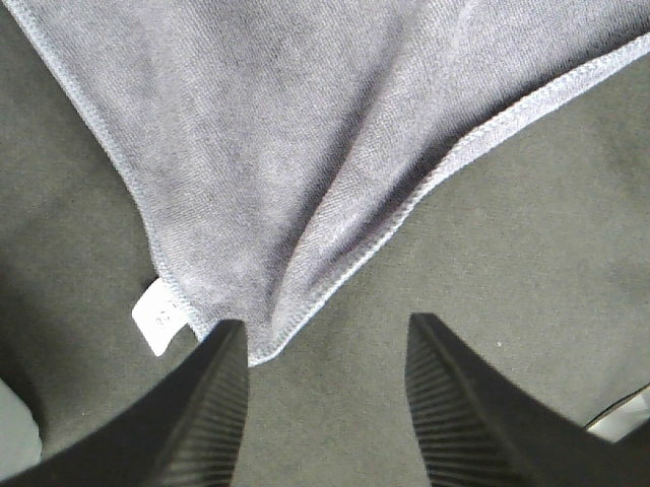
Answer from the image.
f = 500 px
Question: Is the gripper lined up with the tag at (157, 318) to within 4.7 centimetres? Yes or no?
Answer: no

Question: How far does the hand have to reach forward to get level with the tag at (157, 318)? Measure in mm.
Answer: 89 millimetres forward.

